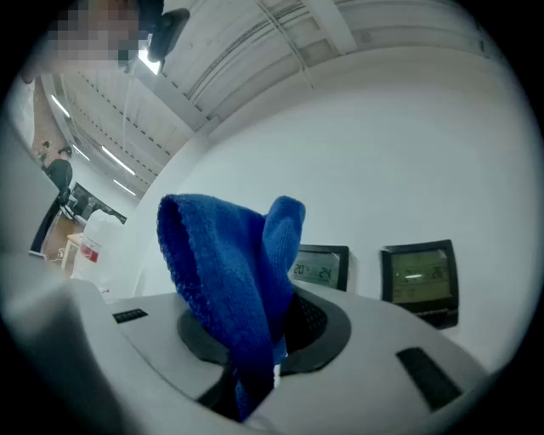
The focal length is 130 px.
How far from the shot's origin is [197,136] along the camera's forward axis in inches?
51.40

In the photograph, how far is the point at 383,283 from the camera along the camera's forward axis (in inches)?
3.61

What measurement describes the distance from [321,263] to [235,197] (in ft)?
0.96

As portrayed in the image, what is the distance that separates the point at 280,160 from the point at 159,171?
378.5 centimetres

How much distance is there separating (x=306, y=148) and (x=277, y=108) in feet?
2.13

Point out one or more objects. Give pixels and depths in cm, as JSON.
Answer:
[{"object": "blue cloth", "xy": [228, 281], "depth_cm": 5.1}]

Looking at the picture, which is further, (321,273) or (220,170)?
(220,170)

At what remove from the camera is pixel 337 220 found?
160 mm

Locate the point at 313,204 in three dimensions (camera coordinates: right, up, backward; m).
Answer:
(0.065, 0.017, -0.197)

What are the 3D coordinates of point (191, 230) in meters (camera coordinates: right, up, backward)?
(-0.036, -0.007, -0.052)

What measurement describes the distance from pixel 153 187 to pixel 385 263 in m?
1.64

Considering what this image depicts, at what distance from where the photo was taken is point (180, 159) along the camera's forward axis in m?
1.19

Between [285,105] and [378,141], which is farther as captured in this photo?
[285,105]

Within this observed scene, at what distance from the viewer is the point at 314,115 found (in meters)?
0.37

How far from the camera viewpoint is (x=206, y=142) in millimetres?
1361

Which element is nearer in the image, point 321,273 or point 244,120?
point 321,273

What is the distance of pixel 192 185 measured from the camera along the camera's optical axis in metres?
0.81

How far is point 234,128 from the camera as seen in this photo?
1192 millimetres
